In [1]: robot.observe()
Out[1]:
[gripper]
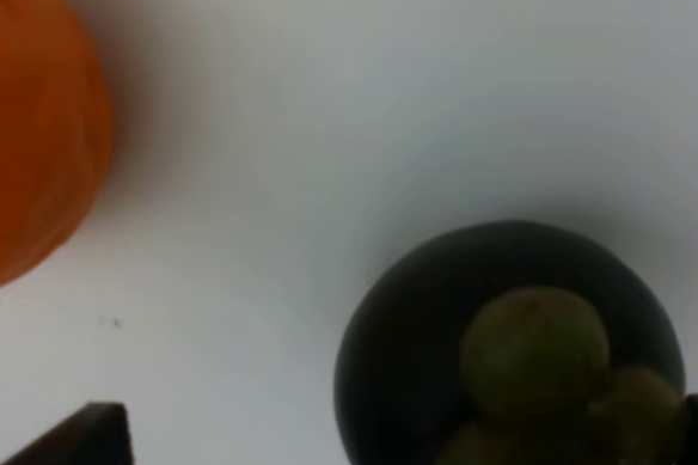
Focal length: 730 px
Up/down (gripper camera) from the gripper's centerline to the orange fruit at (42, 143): up
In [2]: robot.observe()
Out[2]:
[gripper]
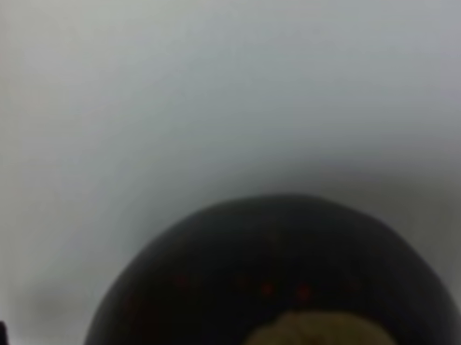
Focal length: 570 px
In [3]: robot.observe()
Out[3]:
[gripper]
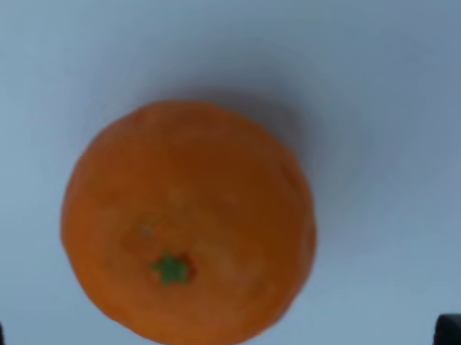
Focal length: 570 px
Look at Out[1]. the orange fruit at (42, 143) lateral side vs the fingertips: left
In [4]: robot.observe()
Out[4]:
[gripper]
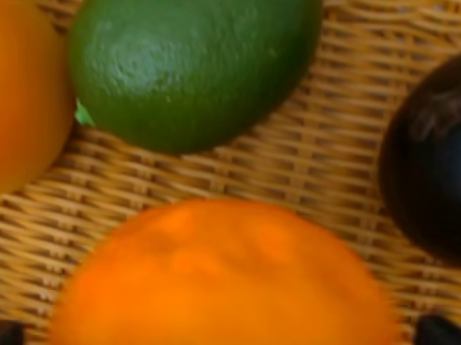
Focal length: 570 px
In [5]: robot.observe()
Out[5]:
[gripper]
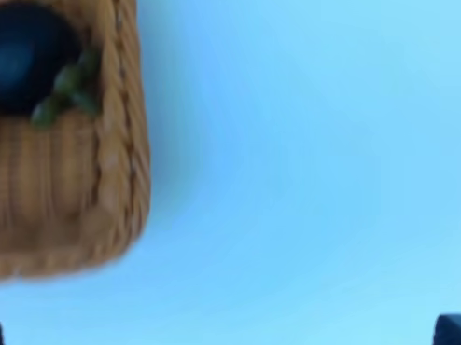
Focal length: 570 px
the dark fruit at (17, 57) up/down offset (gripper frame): 1 inch up
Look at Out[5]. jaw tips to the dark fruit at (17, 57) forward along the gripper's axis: 8 inches
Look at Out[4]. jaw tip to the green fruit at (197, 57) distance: 3 inches
